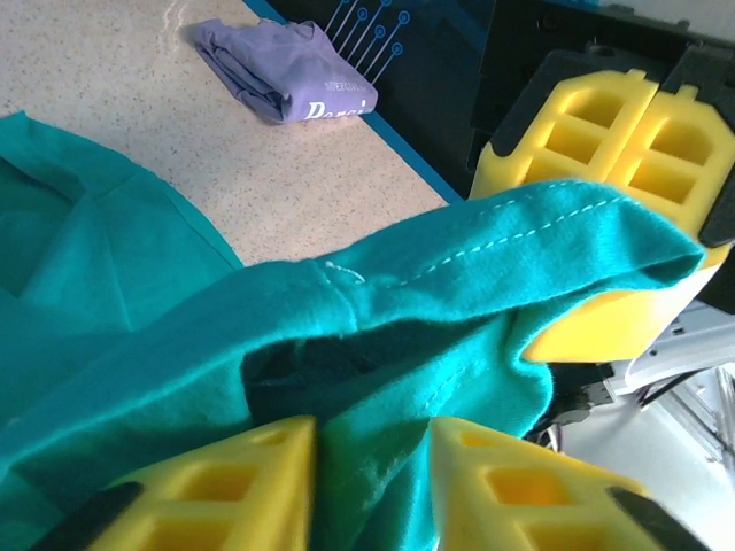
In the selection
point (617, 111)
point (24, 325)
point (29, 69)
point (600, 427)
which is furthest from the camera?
point (600, 427)

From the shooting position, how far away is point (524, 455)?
0.07 meters

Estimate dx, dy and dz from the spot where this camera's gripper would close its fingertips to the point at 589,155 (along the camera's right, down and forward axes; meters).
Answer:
(0.047, -0.060, 0.002)

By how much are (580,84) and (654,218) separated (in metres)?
0.04

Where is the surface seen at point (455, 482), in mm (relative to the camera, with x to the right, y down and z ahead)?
(14, 32, 69)

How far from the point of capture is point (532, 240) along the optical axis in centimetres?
7.8

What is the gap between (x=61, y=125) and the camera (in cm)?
39.7

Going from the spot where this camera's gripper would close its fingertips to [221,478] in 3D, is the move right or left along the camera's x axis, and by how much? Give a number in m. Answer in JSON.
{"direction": "left", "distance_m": 0.025}

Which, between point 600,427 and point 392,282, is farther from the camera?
point 600,427

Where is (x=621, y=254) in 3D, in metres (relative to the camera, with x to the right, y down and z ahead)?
(0.045, -0.004, 0.079)

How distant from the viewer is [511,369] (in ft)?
0.31

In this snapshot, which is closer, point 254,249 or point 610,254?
point 610,254

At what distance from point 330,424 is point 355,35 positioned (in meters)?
0.72

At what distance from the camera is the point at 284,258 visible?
1.514ft

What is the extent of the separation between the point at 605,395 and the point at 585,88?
0.37 metres

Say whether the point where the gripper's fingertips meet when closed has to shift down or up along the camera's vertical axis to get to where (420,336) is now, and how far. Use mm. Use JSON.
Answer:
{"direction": "up", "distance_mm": 22}

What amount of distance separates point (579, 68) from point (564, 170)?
3.1 cm

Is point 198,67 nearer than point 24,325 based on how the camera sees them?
No

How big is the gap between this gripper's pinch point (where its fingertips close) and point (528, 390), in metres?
0.04

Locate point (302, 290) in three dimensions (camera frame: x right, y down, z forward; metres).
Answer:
(-0.011, 0.003, 0.073)

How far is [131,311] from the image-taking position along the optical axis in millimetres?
345

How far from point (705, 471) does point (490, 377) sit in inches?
33.85

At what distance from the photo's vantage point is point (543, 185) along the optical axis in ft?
0.26

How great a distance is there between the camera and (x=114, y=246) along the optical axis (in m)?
0.36

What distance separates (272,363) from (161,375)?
0.084ft

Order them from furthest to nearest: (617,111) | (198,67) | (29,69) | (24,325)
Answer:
1. (198,67)
2. (29,69)
3. (24,325)
4. (617,111)

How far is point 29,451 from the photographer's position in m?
0.07
